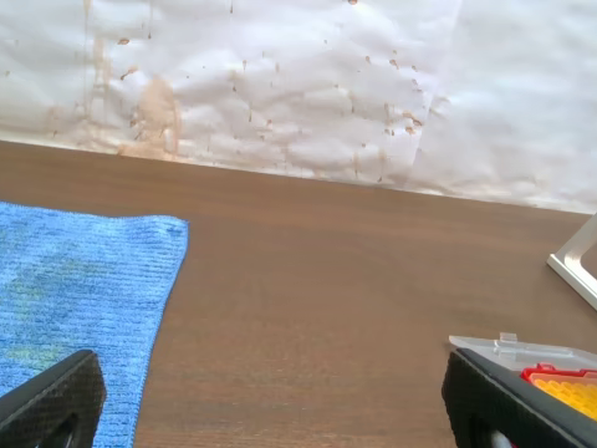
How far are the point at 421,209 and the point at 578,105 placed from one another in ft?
0.928

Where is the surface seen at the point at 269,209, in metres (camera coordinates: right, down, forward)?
(-0.039, -0.018, 0.519)

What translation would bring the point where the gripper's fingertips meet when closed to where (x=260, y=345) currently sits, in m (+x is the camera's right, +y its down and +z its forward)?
(-0.023, 0.061, 0.227)

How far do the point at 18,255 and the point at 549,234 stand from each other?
2.207ft

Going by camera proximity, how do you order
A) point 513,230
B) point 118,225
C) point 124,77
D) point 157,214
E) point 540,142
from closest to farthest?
point 118,225 → point 157,214 → point 124,77 → point 513,230 → point 540,142

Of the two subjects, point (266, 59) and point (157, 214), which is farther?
point (266, 59)

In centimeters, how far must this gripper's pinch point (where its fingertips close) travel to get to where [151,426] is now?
19.6

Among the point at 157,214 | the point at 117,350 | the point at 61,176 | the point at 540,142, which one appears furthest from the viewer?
the point at 540,142

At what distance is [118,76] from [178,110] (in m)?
0.090

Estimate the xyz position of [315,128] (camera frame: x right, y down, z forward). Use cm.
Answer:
(2.3, -13.9, 59.7)

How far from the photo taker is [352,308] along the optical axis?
0.384m

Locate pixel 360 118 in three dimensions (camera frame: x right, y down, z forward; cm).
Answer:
(8.8, -15.3, 59.7)

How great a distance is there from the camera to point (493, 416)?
0.074 meters

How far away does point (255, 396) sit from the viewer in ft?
0.925

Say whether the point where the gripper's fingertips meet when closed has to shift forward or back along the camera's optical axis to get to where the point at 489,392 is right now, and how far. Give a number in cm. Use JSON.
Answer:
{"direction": "back", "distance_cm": 1.9}

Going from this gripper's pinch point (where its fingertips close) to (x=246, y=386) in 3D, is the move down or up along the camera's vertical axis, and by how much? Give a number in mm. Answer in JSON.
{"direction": "down", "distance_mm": 81}

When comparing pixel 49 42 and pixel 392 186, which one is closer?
pixel 49 42

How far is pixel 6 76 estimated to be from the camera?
1.679ft

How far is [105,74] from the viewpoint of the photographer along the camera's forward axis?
1.727ft

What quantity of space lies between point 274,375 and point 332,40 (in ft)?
1.439

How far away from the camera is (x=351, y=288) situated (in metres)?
0.411

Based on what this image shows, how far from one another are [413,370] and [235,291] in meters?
0.165

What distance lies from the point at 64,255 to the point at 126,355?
139mm

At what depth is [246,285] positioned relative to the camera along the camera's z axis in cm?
38.2

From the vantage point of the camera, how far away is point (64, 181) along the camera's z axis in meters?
0.480

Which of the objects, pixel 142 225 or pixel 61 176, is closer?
pixel 142 225

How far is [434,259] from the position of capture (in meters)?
0.491
